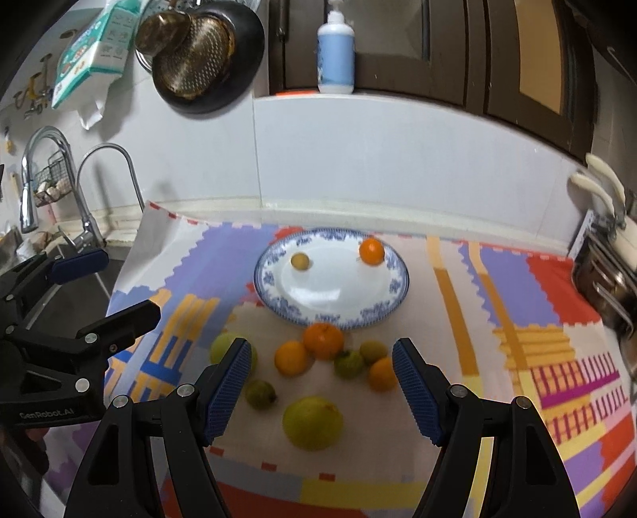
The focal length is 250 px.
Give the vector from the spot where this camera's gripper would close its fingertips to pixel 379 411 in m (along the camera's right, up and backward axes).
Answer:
(0.054, -0.093, -0.074)

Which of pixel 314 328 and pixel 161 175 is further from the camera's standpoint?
pixel 161 175

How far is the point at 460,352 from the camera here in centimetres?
24.9

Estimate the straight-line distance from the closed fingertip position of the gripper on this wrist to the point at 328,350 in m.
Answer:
0.106

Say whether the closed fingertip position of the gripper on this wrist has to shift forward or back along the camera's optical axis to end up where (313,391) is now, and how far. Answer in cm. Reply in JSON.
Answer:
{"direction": "forward", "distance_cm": 9.2}

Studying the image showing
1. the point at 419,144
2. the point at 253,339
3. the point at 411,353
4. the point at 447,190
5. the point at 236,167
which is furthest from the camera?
the point at 236,167

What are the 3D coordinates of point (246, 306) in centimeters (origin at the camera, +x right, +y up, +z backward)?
(-9.9, -4.2, -30.8)

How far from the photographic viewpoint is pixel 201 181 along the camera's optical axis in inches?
16.81

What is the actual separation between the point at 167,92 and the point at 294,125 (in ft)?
0.809

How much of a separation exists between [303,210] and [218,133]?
8.59 inches

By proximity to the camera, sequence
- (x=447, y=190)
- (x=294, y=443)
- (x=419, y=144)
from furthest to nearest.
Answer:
1. (x=447, y=190)
2. (x=419, y=144)
3. (x=294, y=443)

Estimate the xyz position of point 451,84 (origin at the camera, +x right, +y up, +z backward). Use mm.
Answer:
(234, 343, -297)

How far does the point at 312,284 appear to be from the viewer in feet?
1.110

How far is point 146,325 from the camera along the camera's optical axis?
11.0 cm

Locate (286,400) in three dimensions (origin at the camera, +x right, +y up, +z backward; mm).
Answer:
(-34, -122, -213)

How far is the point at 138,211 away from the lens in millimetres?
479

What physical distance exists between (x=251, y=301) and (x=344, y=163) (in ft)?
0.865

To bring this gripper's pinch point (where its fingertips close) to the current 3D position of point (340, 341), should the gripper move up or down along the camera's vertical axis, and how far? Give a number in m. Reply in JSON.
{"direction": "down", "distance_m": 0.029}

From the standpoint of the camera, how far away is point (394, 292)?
314mm

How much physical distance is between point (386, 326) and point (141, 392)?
30.4cm

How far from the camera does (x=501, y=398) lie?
0.194 meters

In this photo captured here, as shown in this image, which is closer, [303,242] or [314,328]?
[314,328]

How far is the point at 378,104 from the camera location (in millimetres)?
304

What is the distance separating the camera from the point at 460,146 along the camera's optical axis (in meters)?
0.318

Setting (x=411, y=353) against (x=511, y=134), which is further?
(x=511, y=134)

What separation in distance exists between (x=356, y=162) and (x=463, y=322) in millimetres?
295

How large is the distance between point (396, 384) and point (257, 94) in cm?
46.1
